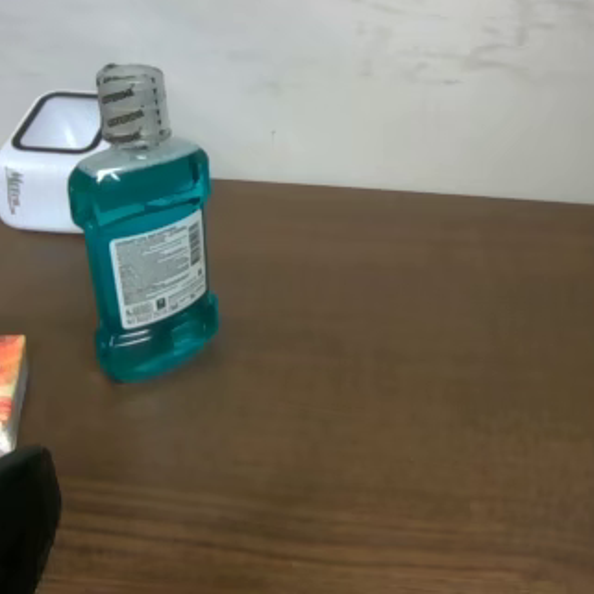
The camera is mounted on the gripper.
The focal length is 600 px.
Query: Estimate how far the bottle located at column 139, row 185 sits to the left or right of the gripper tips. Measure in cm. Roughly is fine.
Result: 11 centimetres left.
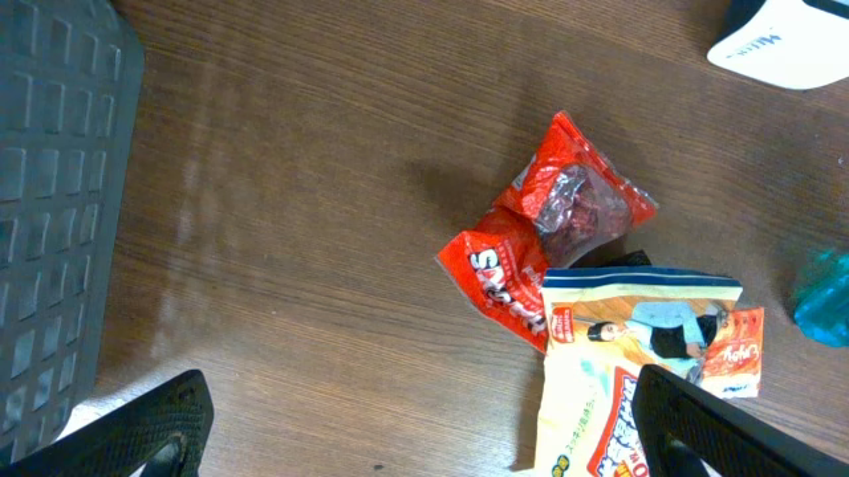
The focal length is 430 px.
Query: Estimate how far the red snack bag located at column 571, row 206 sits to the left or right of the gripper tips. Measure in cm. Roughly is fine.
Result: 10 centimetres right.
